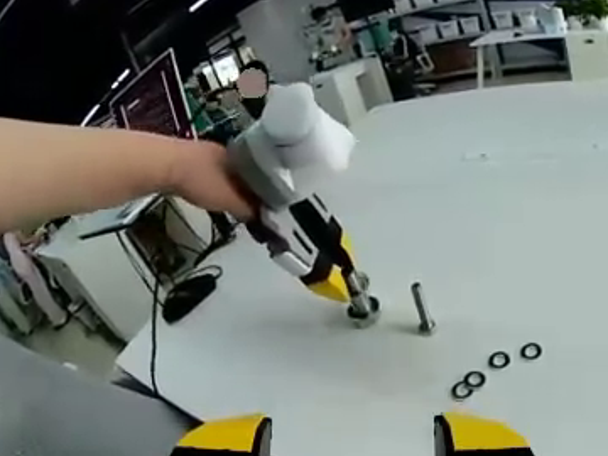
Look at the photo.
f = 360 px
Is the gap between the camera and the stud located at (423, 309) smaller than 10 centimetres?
No.
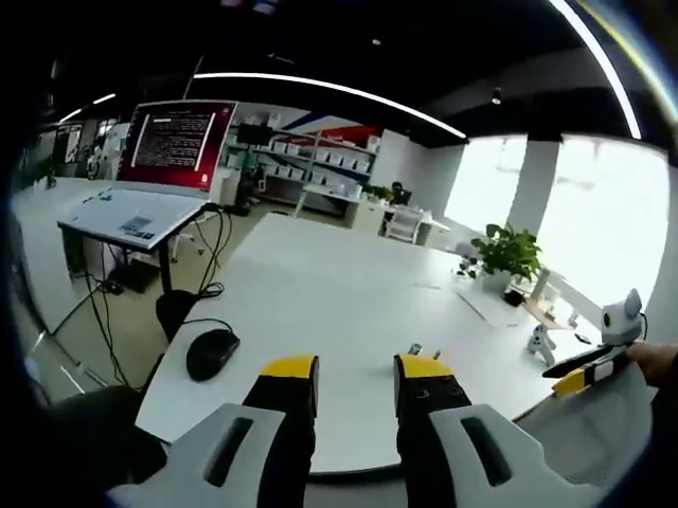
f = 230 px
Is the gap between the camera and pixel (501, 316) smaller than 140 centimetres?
Yes.
